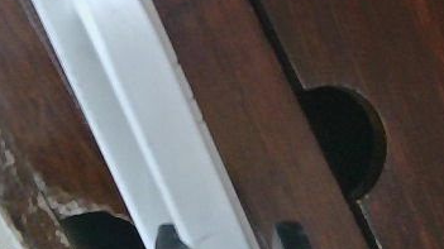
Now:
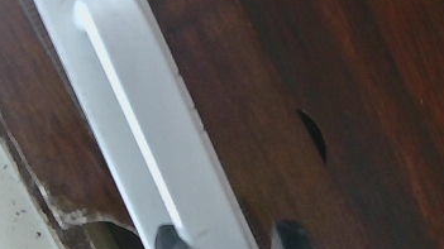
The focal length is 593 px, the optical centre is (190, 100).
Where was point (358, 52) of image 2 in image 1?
[433, 16]
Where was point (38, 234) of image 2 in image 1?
out of view
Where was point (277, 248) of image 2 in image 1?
on the gripper
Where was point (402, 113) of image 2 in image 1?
out of view
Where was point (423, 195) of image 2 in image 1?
out of view
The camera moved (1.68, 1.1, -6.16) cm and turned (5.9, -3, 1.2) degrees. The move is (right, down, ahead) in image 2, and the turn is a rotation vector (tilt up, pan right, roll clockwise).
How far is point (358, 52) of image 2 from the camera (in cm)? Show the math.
Same point in image 1: (433, 16)
Lens distortion: small
Corrected for the turn = (433, 16) rotated by (-5.9, 3, -1.2) degrees = (466, 71)
Disparity in x = 466 - 358 = 108 px
Pixels from centre = 466 - 190 = 276 px
Depth = (focal length * move right - pixels from centre * move ahead) / disparity = (593 * 1.68 - 276 * (-6.16)) / 108 = (996.24 - (-1700.16)) / 108 = 2696.4 / 108 = 25.0 cm
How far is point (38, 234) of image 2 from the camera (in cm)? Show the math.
Same point in image 1: out of view, so can't triangulate
Depth ≈ 22.9 cm
